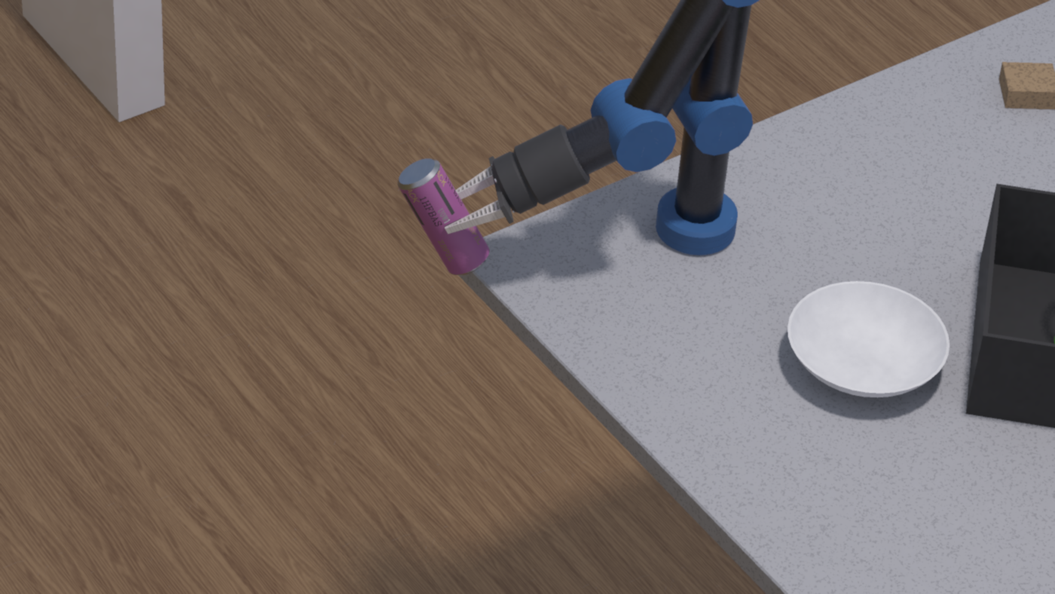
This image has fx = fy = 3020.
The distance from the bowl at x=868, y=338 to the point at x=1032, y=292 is 0.22 meters.
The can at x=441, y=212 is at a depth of 3.35 meters.
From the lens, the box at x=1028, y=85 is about 3.74 meters away.
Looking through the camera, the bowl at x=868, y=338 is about 3.43 meters away.
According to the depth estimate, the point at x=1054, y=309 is 3.48 meters from the camera.
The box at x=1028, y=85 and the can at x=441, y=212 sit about 0.83 meters from each other.
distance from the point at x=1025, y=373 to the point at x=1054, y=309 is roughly 0.21 meters
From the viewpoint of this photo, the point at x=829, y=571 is 3.17 meters away.
